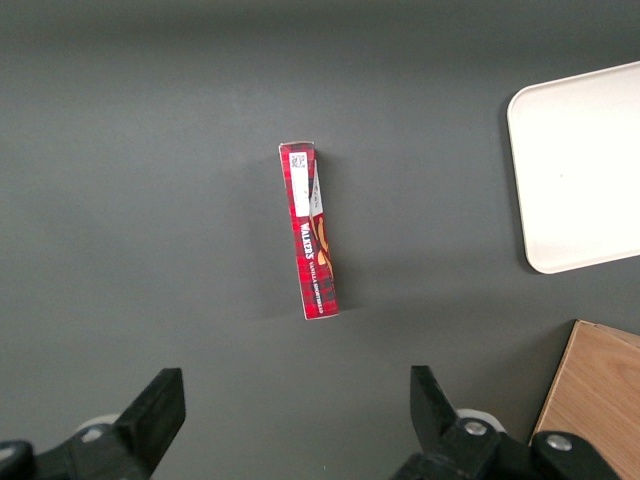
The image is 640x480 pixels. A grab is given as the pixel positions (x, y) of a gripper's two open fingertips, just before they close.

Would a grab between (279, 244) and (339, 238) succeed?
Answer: Yes

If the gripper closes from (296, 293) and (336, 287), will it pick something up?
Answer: No

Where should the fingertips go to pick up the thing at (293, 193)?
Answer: [[286, 236], [330, 231]]

